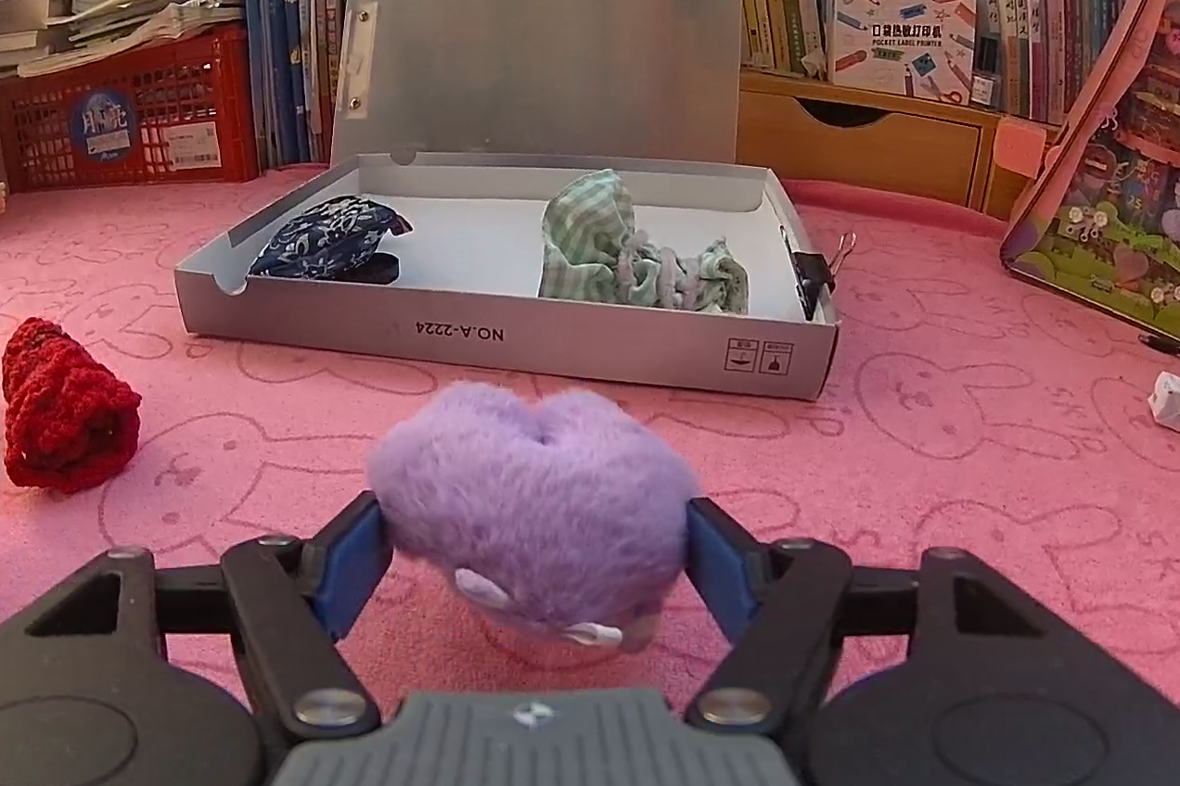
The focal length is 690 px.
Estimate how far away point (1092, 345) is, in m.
0.302
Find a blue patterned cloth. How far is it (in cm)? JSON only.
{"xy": [328, 239], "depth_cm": 32.3}
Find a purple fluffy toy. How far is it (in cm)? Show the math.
Pixel: (550, 512)
Opposite edges: (368, 479), (686, 536)
Apparent span = √((686 - 368)² + (536 - 479)²) = 323 px
True span ≈ 6.0 cm
Depth = focal length × true span / apparent span = 690 × 6.0 / 323 = 12.8 cm
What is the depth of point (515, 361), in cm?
28.3
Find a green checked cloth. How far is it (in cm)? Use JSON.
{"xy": [596, 256], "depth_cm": 28.3}
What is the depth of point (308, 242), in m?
0.323
